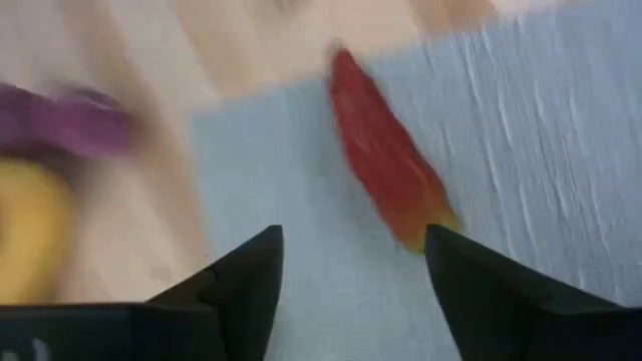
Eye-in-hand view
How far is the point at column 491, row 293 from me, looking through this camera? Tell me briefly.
The range from the camera to the point at column 491, row 293 is 0.070 m.
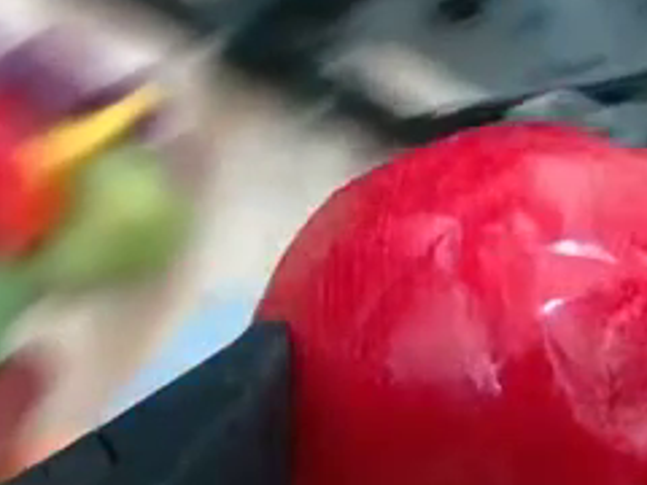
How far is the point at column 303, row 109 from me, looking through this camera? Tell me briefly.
The range from the camera to the point at column 303, row 109 is 0.847 m.
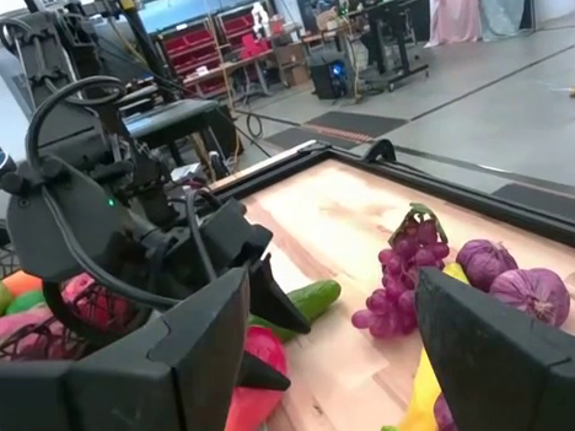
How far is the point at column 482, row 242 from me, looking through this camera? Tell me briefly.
The range from the camera to the point at column 482, row 242 is 0.335 m.
